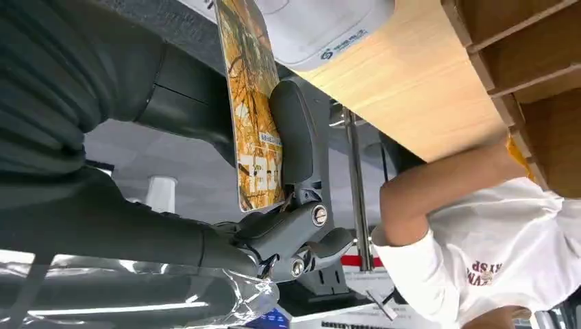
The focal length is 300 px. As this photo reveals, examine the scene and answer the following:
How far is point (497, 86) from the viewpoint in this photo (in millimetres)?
133

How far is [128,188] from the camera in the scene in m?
2.968

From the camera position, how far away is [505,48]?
0.137 meters

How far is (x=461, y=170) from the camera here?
43.9cm

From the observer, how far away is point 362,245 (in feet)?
4.946

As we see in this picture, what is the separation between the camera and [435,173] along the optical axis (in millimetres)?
480

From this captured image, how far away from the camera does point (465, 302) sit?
652mm

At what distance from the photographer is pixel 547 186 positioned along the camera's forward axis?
0.170 meters

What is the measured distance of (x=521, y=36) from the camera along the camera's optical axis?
134mm

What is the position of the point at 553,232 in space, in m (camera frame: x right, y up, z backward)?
(0.606, -0.152, -0.678)

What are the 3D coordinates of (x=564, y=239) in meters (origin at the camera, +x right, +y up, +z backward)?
(0.634, -0.169, -0.680)

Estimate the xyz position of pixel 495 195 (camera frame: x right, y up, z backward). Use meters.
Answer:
(0.472, -0.066, -0.680)
